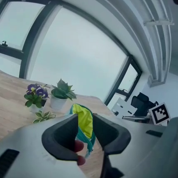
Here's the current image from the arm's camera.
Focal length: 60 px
**Question:** closer to camera: point (34, 86) or point (103, 39)? Reply in plain English.
**Answer:** For point (34, 86) versus point (103, 39), closer to the camera is point (34, 86).

**Question:** Which is at a greater distance from the camera, point (130, 40) or point (106, 81)? Reply in plain English.
**Answer:** Of the pair point (130, 40) and point (106, 81), the one farther out is point (106, 81).

**Question:** How do point (101, 35) and point (101, 85) compare, which is closer to the camera? Reply in plain English.
**Answer:** Between point (101, 35) and point (101, 85), the one more in the foreground is point (101, 35).

**Question:** How far does point (106, 112) lie from the point of view of this shot? Answer in m. Round it. Reply in plain English.
**Answer:** Point (106, 112) sits 0.61 metres from the camera.

